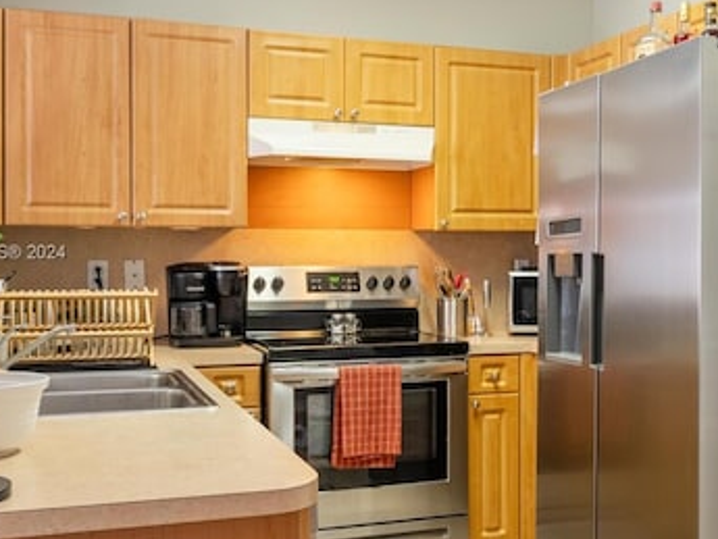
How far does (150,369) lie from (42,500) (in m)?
1.66

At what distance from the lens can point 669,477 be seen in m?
2.59

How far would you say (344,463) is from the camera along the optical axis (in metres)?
3.72

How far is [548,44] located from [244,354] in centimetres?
209

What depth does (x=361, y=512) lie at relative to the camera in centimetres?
377

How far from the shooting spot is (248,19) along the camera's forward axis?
13.9ft

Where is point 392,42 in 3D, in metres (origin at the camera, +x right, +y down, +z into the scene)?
(0.14, -0.94, 4.17)

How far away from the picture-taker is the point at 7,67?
3.73 meters

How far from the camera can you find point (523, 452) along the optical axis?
401cm

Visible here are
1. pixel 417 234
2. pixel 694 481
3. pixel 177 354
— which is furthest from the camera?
pixel 417 234

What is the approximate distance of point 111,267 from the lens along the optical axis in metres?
4.18

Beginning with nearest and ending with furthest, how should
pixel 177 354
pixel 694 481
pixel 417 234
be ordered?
1. pixel 694 481
2. pixel 177 354
3. pixel 417 234

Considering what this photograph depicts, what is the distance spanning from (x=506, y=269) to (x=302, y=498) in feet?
10.8

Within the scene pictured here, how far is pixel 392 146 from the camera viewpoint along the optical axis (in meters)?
4.13

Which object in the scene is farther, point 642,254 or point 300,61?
point 300,61

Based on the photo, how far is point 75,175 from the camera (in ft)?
12.5

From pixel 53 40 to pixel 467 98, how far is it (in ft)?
5.33

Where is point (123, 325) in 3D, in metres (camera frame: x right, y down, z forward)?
(-0.74, 0.18, 3.32)

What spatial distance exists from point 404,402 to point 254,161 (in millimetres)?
1208

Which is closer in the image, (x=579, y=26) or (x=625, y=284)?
(x=625, y=284)

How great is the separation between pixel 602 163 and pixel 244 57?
1625 millimetres

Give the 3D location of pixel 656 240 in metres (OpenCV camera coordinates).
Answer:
(0.80, -0.08, 2.64)

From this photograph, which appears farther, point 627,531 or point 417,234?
point 417,234
